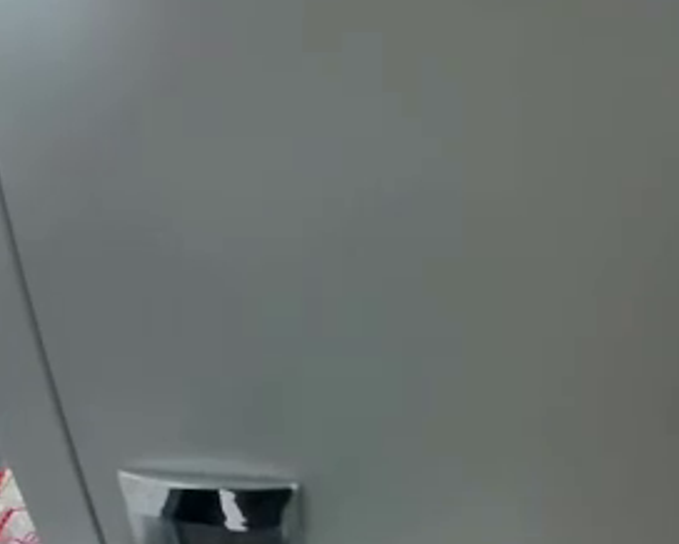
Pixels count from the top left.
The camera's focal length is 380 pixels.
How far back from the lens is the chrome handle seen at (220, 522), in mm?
73 millimetres
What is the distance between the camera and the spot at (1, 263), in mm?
76 millimetres
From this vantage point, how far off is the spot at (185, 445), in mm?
77 millimetres
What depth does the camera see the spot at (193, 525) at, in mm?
72 millimetres
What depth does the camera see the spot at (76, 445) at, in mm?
75 millimetres
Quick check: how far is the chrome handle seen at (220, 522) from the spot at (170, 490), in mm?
15 millimetres
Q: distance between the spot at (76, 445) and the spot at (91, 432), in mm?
7 millimetres
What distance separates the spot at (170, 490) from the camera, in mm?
72 millimetres
